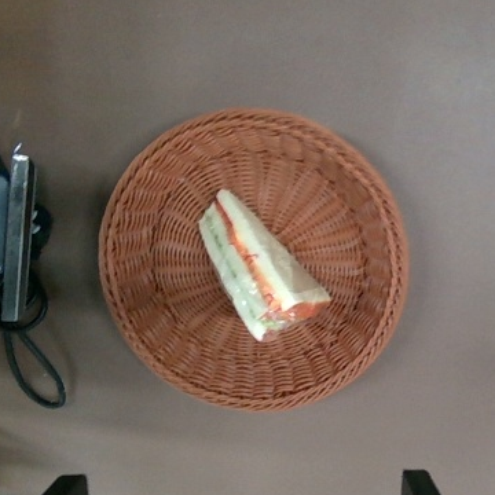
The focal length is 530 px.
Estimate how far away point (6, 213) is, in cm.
49.5
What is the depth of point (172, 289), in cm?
55.5
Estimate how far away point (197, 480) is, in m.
0.645
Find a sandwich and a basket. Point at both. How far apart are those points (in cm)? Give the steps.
Sandwich: pixel (261, 268), depth ≈ 45.3 cm
Basket: pixel (349, 171), depth ≈ 47.3 cm
Offset in the image plane ≈ 11.6 cm
Depth offset = 47.3 − 45.3 = 2.0 cm
Distance = √(offset in the image plane² + depth offset²) = √(11.6² + 2.0²) = 11.8 cm
